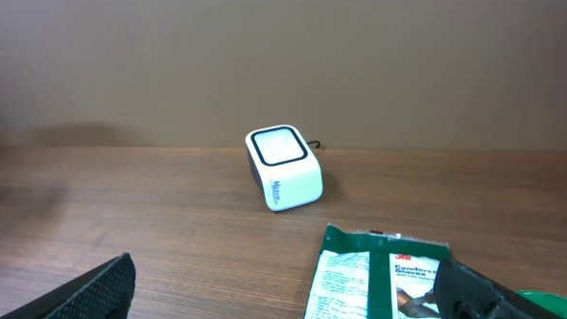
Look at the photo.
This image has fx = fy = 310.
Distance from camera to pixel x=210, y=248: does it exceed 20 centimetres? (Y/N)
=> Y
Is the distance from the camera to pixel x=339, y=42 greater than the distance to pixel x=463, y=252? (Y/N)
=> Y
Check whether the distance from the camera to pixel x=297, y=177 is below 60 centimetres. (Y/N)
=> Y
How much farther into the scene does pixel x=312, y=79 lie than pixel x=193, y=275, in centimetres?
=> 23.0
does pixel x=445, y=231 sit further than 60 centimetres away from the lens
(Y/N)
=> N
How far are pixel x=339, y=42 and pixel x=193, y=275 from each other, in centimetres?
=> 43.4
